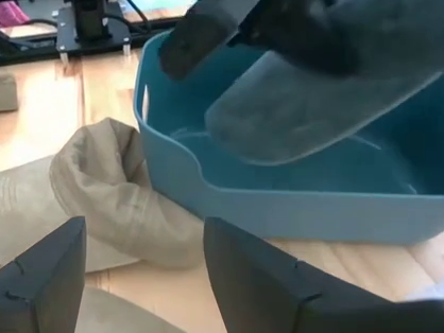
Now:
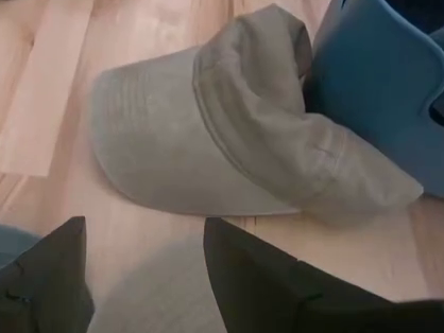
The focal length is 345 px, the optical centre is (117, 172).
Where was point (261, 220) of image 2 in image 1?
[114, 272]
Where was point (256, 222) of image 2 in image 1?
[109, 274]
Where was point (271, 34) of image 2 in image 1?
[101, 135]
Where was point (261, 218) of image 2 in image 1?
[114, 271]
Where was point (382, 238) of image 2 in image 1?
hidden
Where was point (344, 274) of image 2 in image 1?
[180, 303]
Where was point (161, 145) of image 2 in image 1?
[27, 221]
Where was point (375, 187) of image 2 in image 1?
[173, 226]
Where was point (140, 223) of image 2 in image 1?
hidden
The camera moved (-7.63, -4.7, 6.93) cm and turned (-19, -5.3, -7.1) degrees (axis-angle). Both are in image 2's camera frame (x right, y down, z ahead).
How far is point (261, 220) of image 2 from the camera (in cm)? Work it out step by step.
Match in image 1: (114, 272)
Lens distortion: small
Corrected for the turn = (114, 272) rotated by (19, 5.3, 7.1) degrees = (141, 156)
Shift in x = 141 - 261 = -120 px
Pixels from centre = 141 - 117 = 24 px
Depth = (focal length · move right - pixels from centre · move ahead) / shift = (345 · (-7.63) - 24 · 6.93) / (-120) = (-2632.35 - 166.32) / (-120) = -2798.67 / (-120) = 23.3 cm
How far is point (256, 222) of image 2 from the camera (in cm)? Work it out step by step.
Match in image 1: (109, 274)
Lens distortion: small
Corrected for the turn = (109, 274) rotated by (19, 5.3, 7.1) degrees = (136, 157)
Shift in x = 136 - 256 = -120 px
Pixels from centre = 136 - 117 = 19 px
Depth = (focal length · move right - pixels from centre · move ahead) / shift = (345 · (-7.63) - 19 · 6.93) / (-120) = (-2632.35 - 131.67) / (-120) = -2764.02 / (-120) = 23.0 cm
